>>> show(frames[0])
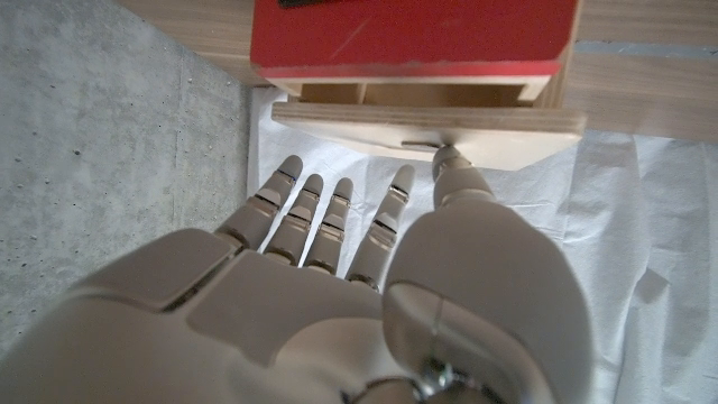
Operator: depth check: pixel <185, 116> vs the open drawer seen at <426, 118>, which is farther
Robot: pixel <185, 116>
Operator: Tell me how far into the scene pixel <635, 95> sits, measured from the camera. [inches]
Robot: 11.8 in
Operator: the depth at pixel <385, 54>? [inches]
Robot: 3.4 in
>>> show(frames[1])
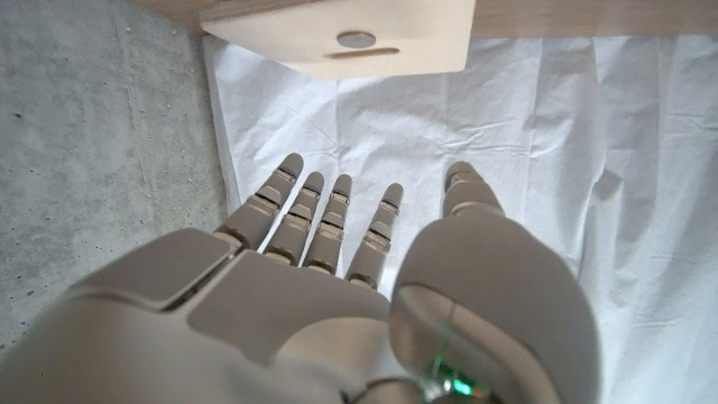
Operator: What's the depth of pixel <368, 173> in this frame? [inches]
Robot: 21.2 in
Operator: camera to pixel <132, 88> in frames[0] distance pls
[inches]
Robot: 12.1 in
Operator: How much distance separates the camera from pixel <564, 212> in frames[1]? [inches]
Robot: 20.5 in
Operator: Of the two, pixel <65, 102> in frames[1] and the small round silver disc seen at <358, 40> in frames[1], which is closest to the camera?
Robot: the small round silver disc seen at <358, 40> in frames[1]
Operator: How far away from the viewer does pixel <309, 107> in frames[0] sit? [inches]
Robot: 5.2 in
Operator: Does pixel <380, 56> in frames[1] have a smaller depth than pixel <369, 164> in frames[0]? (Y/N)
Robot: Y
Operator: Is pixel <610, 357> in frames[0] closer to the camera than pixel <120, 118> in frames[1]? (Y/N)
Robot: N
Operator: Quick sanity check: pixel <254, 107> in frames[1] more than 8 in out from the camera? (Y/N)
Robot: Y
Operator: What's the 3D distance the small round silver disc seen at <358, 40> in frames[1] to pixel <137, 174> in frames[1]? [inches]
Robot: 15.6 in
